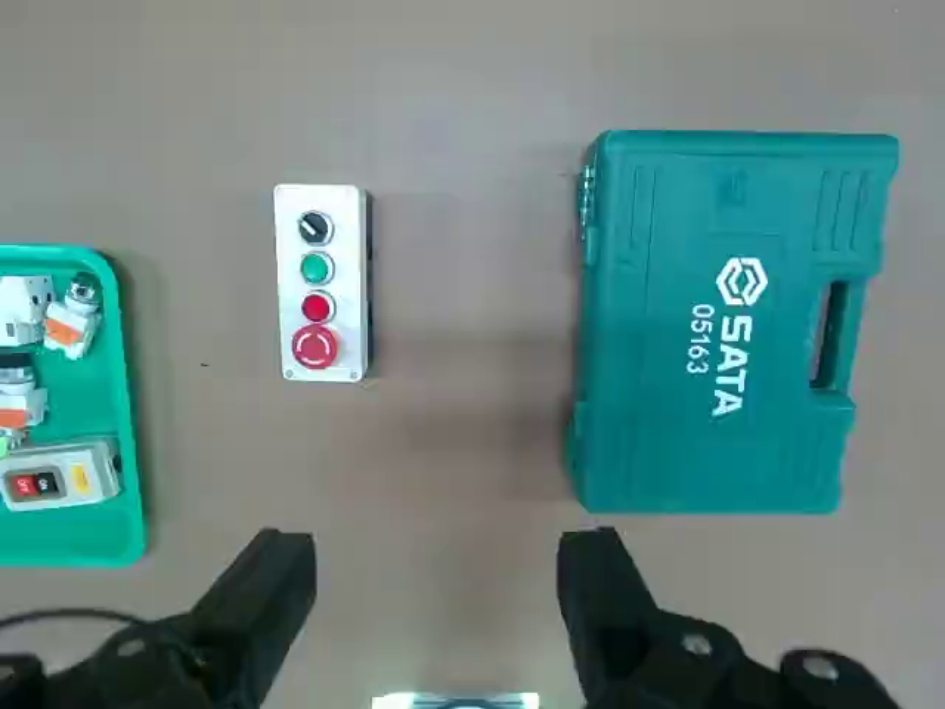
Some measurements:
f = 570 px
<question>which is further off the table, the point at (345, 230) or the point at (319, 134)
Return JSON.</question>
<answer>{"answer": "point at (345, 230)"}</answer>
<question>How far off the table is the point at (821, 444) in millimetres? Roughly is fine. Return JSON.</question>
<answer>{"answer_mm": 76}</answer>
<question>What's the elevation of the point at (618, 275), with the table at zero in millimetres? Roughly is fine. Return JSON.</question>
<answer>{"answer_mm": 73}</answer>
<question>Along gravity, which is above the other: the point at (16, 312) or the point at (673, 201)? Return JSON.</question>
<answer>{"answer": "point at (673, 201)"}</answer>
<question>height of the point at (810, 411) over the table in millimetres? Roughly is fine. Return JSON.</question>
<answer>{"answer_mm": 76}</answer>
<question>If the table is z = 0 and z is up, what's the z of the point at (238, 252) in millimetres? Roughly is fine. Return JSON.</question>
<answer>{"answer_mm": 0}</answer>
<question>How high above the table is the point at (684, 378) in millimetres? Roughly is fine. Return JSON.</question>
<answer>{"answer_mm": 75}</answer>
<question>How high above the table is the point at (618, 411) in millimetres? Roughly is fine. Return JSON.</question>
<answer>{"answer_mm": 76}</answer>
